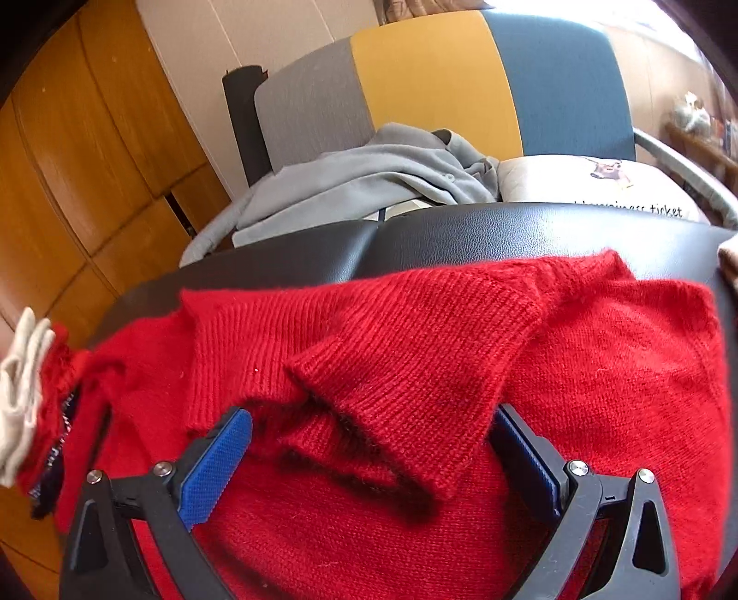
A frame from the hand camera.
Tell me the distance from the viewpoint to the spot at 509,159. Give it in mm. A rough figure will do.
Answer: 522 mm
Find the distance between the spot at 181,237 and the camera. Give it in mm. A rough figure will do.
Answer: 951 mm
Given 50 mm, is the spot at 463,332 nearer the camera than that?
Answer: Nope
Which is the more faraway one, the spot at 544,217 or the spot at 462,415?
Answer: The spot at 544,217
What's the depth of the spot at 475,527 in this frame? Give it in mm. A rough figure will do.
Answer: 79 mm
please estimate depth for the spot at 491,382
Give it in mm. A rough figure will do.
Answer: 94 mm
